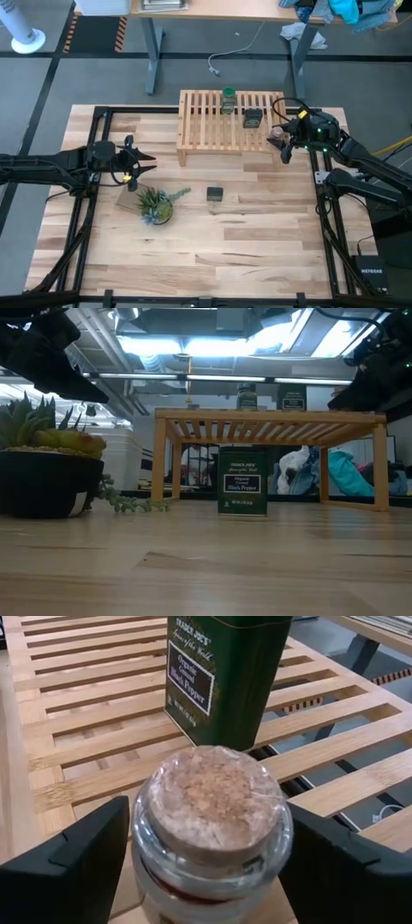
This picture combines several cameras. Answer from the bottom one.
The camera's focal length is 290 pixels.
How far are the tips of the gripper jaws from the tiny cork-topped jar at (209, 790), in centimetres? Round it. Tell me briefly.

Measured at the fingertips, my distance to the tiny cork-topped jar at (209, 790) is 4 centimetres.

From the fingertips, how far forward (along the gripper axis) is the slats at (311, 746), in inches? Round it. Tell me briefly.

The approach-axis offset between the TCP and the slats at (311, 746) is 3 inches.

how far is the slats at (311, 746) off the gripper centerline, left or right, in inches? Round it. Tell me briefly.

To be in line with the slats at (311, 746), the fingertips should slide 3 inches right.

